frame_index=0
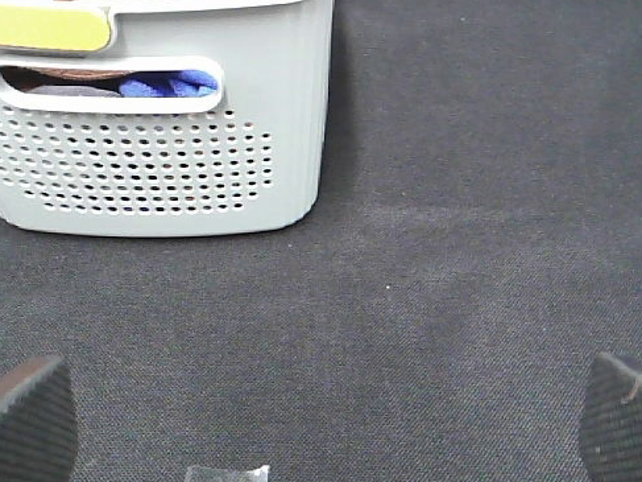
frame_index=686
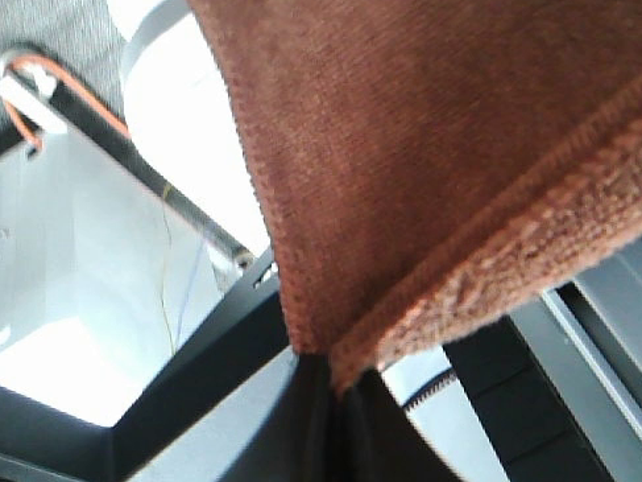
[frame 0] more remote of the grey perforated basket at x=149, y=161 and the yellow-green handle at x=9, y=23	grey perforated basket
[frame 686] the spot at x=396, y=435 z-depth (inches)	3.5
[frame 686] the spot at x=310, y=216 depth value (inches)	5.4
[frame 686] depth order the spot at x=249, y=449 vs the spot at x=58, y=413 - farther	spot at x=58, y=413
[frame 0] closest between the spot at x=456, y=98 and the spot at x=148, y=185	spot at x=148, y=185
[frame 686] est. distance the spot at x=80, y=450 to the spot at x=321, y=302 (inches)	6.2
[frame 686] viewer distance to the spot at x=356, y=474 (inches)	3.2
